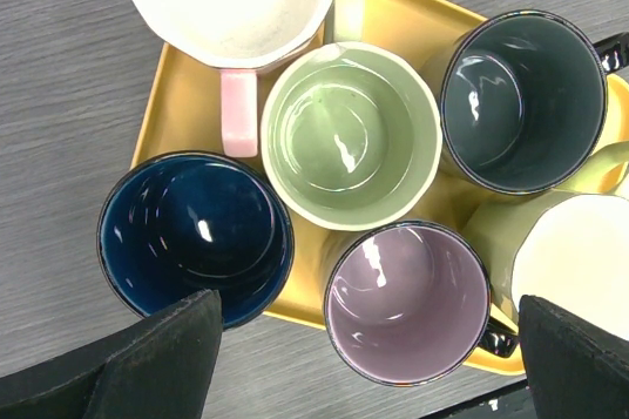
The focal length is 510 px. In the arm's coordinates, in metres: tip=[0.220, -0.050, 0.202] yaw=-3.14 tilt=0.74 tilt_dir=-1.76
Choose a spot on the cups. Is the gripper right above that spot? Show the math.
Cups: at (351, 135)
Going straight down, the gripper lands at: (321, 224)
Gap right in the picture ≈ 0.020 m
Gap up in the picture ≈ 0.058 m
Picture right, in the arm's axes = (cos(yaw), sin(yaw)) = (cos(-3.14), sin(-3.14)) = (-1.000, -0.002)
Picture up, in the arm's axes = (-sin(yaw), cos(yaw)) = (0.002, -1.000)
Move = gap right * picture right + gap up * picture up = 0.020 * (-1.000, -0.002) + 0.058 * (0.002, -1.000) = (-0.020, -0.058) m
New position = tip + move = (0.220, -0.050) + (-0.020, -0.058) = (0.200, -0.108) m
Distance to move = sqrt((-0.020)^2 + (-0.058)^2) = 0.061 m
Lined up (within 0.02 m)? 0.061 >= 0.02, so no
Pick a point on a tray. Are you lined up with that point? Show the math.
Tray: at (173, 102)
Going straight down, the gripper lands at: (321, 224)
Gap right in the picture ≈ -0.088 m
Gap up in the picture ≈ 0.076 m
Picture right, in the arm's axes = (cos(yaw), sin(yaw)) = (cos(-3.14), sin(-3.14)) = (-1.000, -0.002)
Picture up, in the arm's axes = (-sin(yaw), cos(yaw)) = (0.002, -1.000)
Move = gap right * picture right + gap up * picture up = -0.088 * (-1.000, -0.002) + 0.076 * (0.002, -1.000) = (0.088, -0.076) m
New position = tip + move = (0.220, -0.050) + (0.088, -0.076) = (0.308, -0.126) m
Distance to move = sqrt(0.088^2 + (-0.076)^2) = 0.116 m
Lined up (within 0.02 m)? 0.116 >= 0.02, so no
